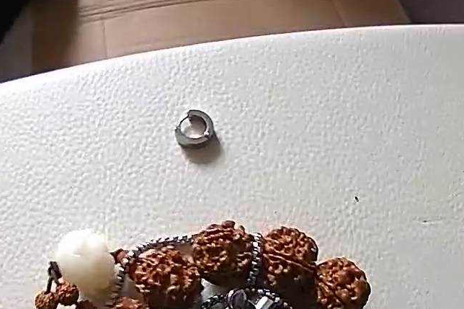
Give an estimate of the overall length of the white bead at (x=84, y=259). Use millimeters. 21 millimeters end to end.
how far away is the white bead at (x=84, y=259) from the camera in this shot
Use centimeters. Looks like 11.5 centimeters.
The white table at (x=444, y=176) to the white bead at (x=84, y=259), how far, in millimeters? About 124 millimeters, straight-line.
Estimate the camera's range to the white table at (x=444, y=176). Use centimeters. 14.8 centimeters or so.
